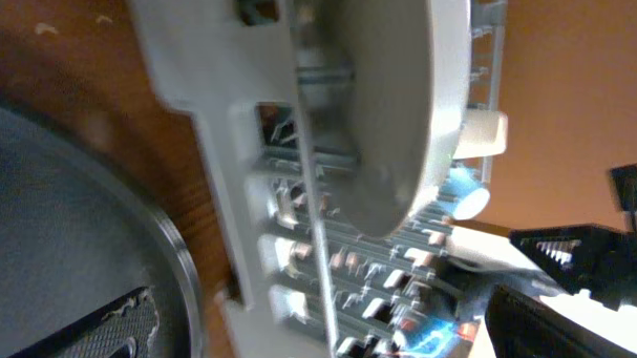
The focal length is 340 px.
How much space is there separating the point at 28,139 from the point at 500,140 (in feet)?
1.573

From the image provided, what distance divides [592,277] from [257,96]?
32.0 cm

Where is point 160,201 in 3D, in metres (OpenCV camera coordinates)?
(-0.099, 0.014, 0.214)

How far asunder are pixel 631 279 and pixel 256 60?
1.102ft

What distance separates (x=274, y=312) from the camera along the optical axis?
0.235 meters

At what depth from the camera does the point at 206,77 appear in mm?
175

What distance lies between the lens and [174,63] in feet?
0.604

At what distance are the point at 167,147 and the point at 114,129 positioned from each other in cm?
3.2

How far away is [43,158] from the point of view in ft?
0.531

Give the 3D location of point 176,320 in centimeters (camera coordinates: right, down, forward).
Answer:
(-9.7, 9.7, 23.2)

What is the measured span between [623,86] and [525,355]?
27.66 inches

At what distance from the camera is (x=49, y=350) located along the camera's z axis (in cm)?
6.2

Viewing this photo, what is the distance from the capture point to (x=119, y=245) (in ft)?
0.641

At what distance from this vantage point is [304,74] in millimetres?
148

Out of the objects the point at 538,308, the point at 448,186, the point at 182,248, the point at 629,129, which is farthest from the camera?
the point at 629,129

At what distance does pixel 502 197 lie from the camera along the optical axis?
78.6 cm

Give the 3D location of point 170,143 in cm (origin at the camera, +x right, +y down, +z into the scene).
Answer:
(-9.2, -2.2, 21.4)

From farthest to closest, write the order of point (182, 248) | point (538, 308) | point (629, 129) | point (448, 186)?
point (629, 129) > point (448, 186) > point (182, 248) > point (538, 308)

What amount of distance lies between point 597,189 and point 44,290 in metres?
0.855

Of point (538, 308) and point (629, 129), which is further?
point (629, 129)

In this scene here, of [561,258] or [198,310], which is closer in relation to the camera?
[198,310]

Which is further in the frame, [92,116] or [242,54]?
[92,116]

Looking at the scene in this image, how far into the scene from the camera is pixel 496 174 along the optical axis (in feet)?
2.512
